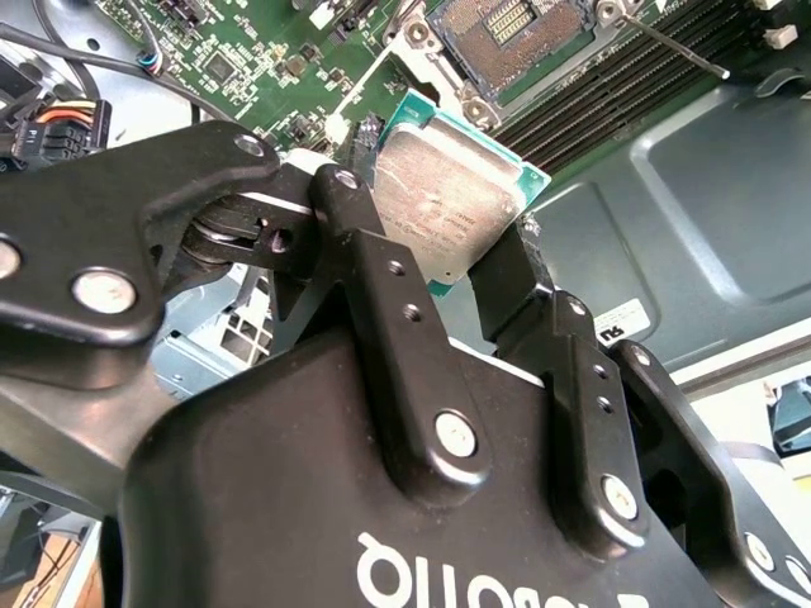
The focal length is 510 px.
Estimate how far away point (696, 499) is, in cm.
10.1
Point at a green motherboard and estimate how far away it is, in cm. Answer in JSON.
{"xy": [242, 65], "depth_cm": 23.8}
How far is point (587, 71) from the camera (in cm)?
23.7
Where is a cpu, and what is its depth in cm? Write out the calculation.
Position in the image: (446, 204)
Opposite edges: (381, 133), (496, 239)
Size in the image = √((496 - 381)² + (239 - 133)²) = 156 px
Actual size ≈ 4.6 cm
Distance from the camera = focal length · actual size / size in the image = 510 · 4.6 / 156 = 15.0 cm
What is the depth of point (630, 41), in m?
0.227
